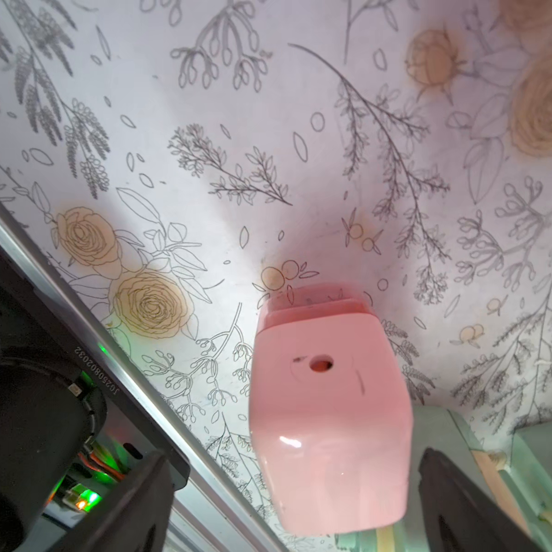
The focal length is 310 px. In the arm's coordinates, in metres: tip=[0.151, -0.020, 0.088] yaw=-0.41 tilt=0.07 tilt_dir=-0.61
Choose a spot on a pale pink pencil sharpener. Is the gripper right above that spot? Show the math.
Pale pink pencil sharpener: pixel (327, 406)
Where the gripper would land: (298, 454)
Offset right in the image ~ 0.010 m
Offset up in the image ~ 0.013 m
Image right, in the arm's axes = (cos(yaw), sin(yaw)) = (cos(-0.41), sin(-0.41)) = (0.917, -0.399)
Image up, in the arm's axes = (-sin(yaw), cos(yaw)) = (0.399, 0.917)
Move = offset right * image right + offset up * image up = 0.010 * (0.917, -0.399) + 0.013 * (0.399, 0.917) = (0.014, 0.008) m
Target = tip + move = (0.151, -0.020) + (0.014, 0.008) = (0.165, -0.012) m
Length of the move = sqrt(0.014**2 + 0.008**2) = 0.016 m
Lined up (within 0.02 m)? 0.016 < 0.02, so yes
